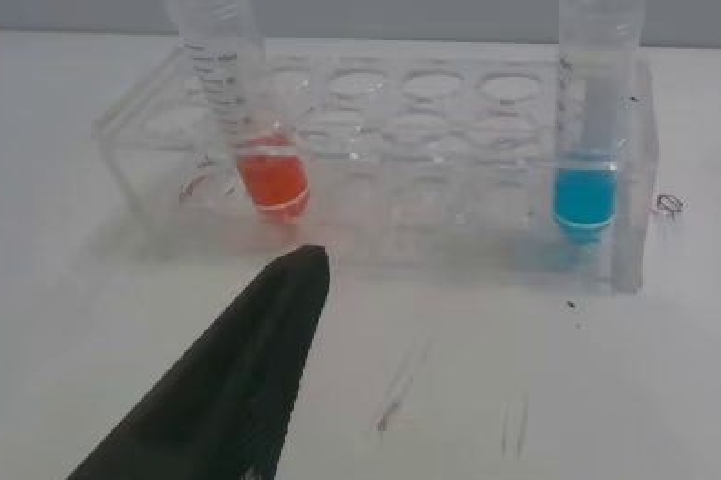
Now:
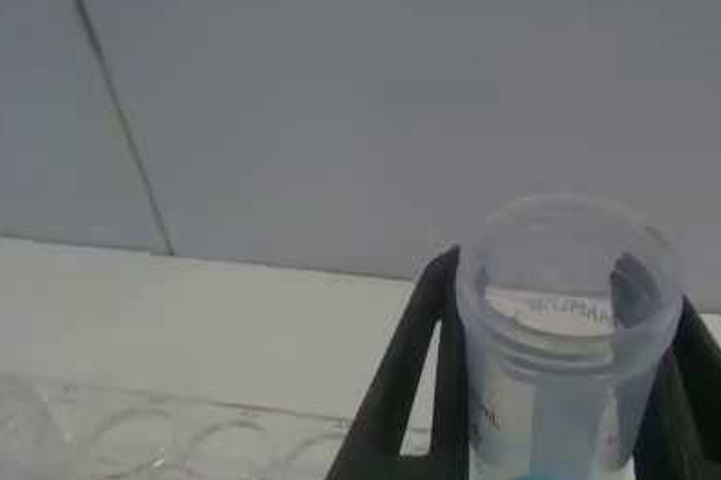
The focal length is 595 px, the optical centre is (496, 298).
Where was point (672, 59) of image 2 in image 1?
out of view
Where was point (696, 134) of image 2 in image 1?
out of view
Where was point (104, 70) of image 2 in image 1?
out of view
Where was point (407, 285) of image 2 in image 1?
[459, 42]
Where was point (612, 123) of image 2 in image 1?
out of view
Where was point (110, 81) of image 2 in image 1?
out of view
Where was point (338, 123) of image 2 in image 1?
out of view
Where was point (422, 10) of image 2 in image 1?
out of view
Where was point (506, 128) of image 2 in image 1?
out of view
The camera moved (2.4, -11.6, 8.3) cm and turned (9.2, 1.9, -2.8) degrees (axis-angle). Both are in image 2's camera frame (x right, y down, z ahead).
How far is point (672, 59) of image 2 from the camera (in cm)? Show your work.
In image 1: out of view, so can't triangulate
Depth ~ 29.9 cm
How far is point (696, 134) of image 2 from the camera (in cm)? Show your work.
In image 1: out of view, so can't triangulate
Depth ~ 32.1 cm
